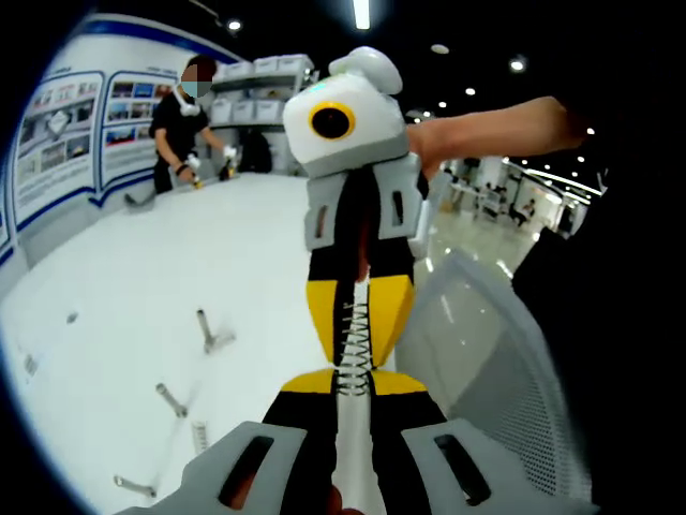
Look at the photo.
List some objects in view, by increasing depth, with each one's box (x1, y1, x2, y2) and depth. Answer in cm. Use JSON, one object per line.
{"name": "metal bolt", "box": [155, 383, 188, 418], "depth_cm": 15.8}
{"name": "metal bolt", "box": [196, 309, 215, 353], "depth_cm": 26.1}
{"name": "white headphones", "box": [173, 86, 200, 117], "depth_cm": 88.1}
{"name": "gray metal shelf", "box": [212, 73, 298, 92], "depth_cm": 177.4}
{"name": "white storage bin", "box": [210, 98, 233, 124], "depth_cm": 188.2}
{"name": "white storage bin", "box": [255, 100, 283, 122], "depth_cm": 195.9}
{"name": "white storage bin", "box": [232, 100, 255, 123], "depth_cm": 196.0}
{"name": "black backpack", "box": [238, 129, 272, 173], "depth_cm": 201.4}

